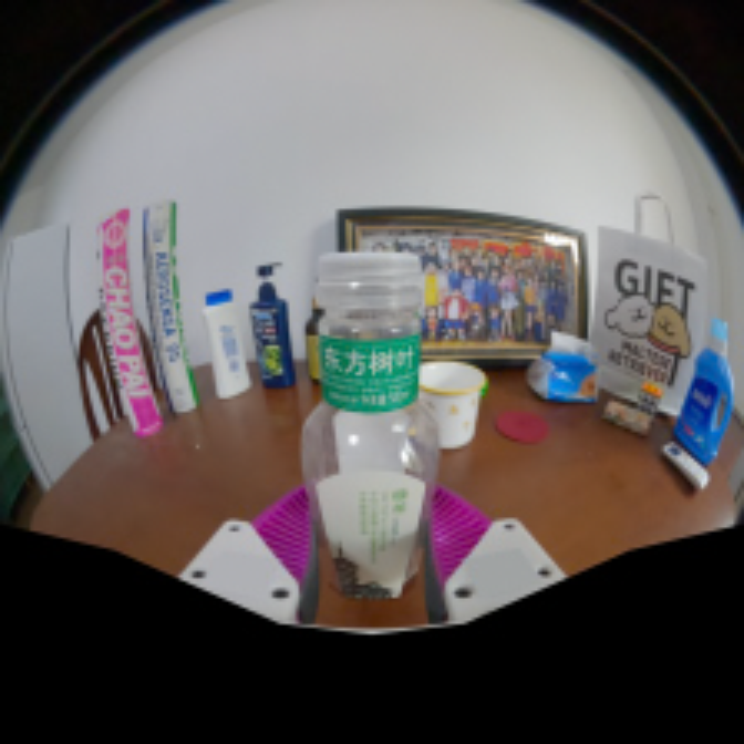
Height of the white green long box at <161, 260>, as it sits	14 inches
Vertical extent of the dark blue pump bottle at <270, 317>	7 inches
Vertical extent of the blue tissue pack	4 inches
